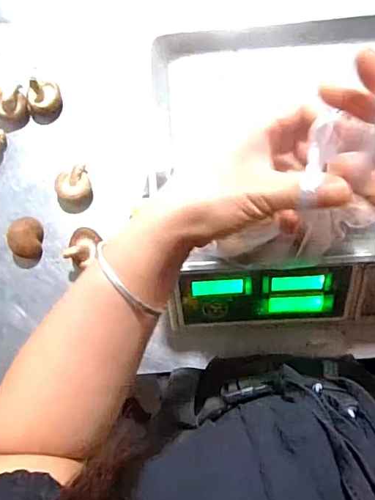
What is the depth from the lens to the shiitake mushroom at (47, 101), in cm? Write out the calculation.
Edges: (44, 80), (44, 124)
Physical span parallel to the image plane ≈ 5.5 cm
Span in the image = 124 − 80 = 44 px
Focal length ≈ 460 px
Depth = focal length × physical span ÷ span in the image = 460 × 5.5 ÷ 44 = 57.5 cm
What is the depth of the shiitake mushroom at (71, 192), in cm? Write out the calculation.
Edges: (75, 165), (75, 214)
Physical span parallel to the image plane ≈ 6.1 cm
Span in the image = 214 − 165 = 49 px
Depth = focal length × physical span ÷ span in the image = 460 × 6.1 ÷ 49 = 57.3 cm
